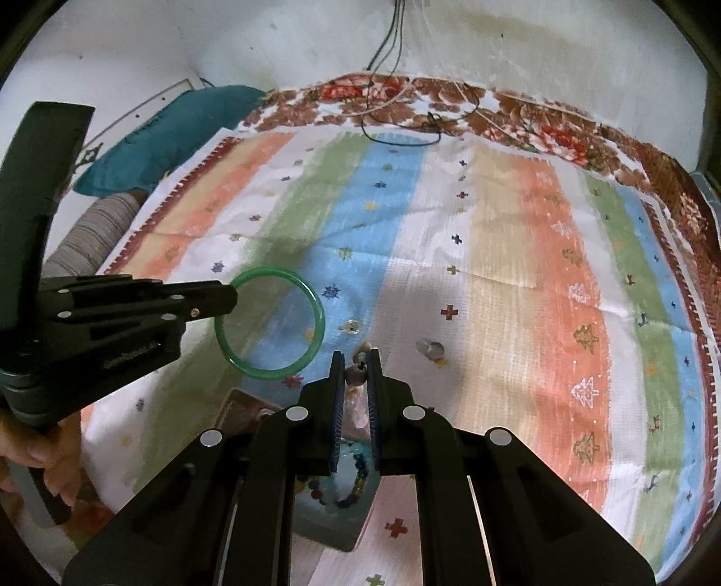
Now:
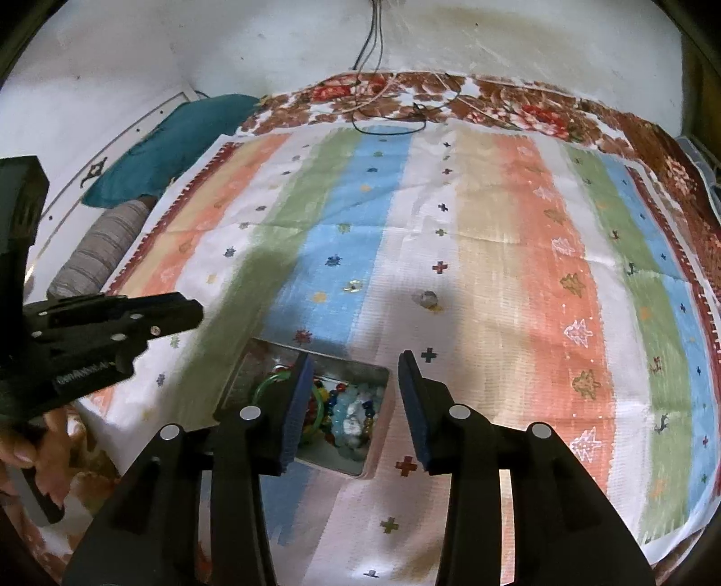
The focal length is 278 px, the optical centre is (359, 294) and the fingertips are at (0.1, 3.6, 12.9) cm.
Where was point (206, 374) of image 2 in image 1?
[185, 411]
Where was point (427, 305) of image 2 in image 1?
[432, 357]
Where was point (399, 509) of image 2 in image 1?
[386, 568]
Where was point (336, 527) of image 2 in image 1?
[321, 579]
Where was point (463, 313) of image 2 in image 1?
[469, 368]
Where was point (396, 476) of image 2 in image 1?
[385, 536]
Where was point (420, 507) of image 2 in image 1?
[407, 568]
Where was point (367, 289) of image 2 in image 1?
[367, 332]
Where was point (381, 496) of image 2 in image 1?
[368, 555]
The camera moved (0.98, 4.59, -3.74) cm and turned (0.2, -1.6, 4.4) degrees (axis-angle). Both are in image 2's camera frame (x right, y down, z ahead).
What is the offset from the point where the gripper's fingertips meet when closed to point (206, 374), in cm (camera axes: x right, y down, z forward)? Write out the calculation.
Same point in image 1: (185, 411)
Lens distortion: too large to triangulate
Depth: about 29.0 cm
Right of the camera: about -18.5 cm
Down from the camera: about 9.6 cm
Offset = (right, down, depth) - fingertips = (-18.5, 9.6, 29.0) - (0.1, 3.6, 12.9) = (-18.6, 6.0, 16.1) cm
Would closing now pinch that exact spot? no
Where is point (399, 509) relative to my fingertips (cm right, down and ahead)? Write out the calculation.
Same point in image 1: (386, 568)
Lens distortion: too large to triangulate
Depth: about 18.3 cm
Right of the camera: about 3.4 cm
Down from the camera: about 18.3 cm
Offset = (right, down, depth) - fingertips = (3.4, 18.3, 18.3) - (0.1, 3.6, 12.9) = (3.3, 14.7, 5.4) cm
Would closing now pinch that exact spot? no
